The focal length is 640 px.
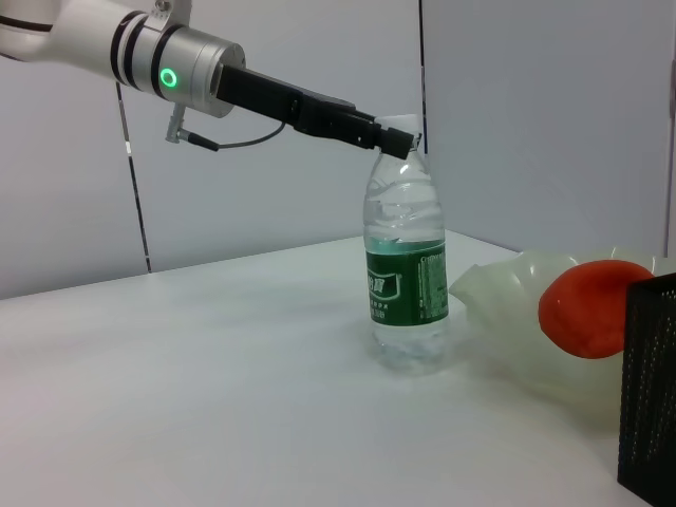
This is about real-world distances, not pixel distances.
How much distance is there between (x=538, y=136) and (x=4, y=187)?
0.62 meters

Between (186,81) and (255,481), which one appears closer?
(255,481)

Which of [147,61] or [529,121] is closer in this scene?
[147,61]

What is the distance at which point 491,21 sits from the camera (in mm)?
739

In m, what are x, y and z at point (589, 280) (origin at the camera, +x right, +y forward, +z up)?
(0.178, 0.468, -0.018)

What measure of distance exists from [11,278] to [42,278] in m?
0.04

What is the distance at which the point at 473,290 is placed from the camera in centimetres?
49.9

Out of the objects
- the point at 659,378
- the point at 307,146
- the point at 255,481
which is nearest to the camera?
the point at 659,378

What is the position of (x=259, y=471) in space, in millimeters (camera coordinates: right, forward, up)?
(-50, 374, -126)

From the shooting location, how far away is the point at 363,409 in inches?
17.10

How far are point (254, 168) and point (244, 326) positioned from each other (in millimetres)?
311

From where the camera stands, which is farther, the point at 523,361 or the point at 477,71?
the point at 477,71

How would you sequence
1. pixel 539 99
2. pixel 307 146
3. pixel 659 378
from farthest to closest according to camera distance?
pixel 307 146
pixel 539 99
pixel 659 378

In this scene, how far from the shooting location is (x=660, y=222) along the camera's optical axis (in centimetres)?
58.4

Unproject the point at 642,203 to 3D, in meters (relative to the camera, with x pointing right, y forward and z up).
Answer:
(0.276, 0.599, 0.048)

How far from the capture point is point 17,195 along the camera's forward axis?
0.77m

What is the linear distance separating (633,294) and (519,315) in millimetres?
221

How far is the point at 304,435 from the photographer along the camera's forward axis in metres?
0.41

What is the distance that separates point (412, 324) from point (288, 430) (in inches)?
4.55

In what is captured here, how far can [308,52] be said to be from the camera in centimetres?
83.3

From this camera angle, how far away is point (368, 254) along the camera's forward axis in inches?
18.48

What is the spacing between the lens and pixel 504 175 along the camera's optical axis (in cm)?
77.3

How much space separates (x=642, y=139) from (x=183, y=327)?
459mm
